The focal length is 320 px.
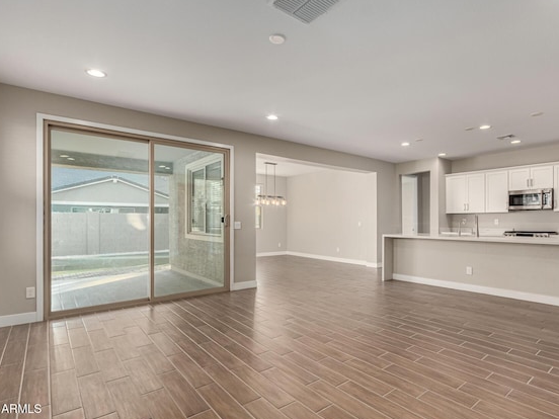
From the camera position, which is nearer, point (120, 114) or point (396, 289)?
point (120, 114)

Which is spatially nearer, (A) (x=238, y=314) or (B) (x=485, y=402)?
(B) (x=485, y=402)

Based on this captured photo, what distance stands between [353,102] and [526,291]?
3765 millimetres

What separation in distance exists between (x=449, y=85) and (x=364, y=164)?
4.14 meters

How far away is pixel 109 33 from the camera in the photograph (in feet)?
8.86

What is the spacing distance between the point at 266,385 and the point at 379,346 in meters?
1.22

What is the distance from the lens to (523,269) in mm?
4571

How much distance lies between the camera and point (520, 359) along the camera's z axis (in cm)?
261

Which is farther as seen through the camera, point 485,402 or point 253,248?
point 253,248

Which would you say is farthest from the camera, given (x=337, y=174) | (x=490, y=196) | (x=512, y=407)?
(x=337, y=174)

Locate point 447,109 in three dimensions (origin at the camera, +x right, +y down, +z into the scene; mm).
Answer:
(2312, -1372, 4284)

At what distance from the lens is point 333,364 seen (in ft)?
8.50

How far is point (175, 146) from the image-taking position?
495 centimetres

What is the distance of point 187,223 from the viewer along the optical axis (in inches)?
199

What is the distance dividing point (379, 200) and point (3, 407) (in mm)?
7423

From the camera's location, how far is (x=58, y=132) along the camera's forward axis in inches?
162

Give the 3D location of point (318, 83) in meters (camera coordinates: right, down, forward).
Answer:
(0.44, -1.42, 3.57)

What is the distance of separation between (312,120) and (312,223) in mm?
5890

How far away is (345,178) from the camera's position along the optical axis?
939 cm

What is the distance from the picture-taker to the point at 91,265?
4316 millimetres

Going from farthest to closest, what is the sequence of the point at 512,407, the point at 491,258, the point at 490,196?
the point at 490,196
the point at 491,258
the point at 512,407

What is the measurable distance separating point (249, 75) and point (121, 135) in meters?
2.19

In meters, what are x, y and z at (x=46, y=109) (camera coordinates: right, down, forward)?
(-2.80, -1.20, 3.97)
